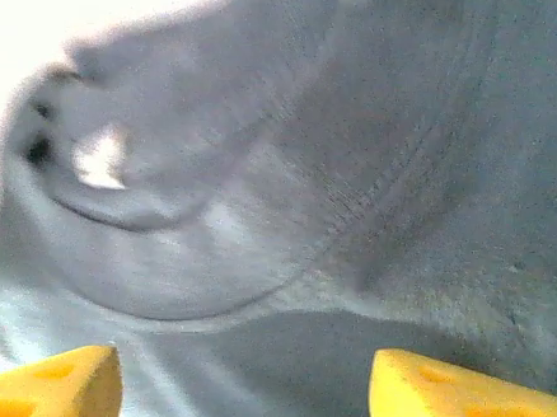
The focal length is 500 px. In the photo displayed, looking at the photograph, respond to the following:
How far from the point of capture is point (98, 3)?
25.4cm

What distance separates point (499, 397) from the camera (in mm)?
76

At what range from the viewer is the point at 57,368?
0.08m

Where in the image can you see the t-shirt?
[369,181]

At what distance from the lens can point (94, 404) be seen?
0.08 m

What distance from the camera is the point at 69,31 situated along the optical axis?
0.904 feet

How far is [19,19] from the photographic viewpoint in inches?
12.57

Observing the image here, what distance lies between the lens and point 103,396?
3.33 inches

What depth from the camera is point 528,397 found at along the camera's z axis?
0.08m
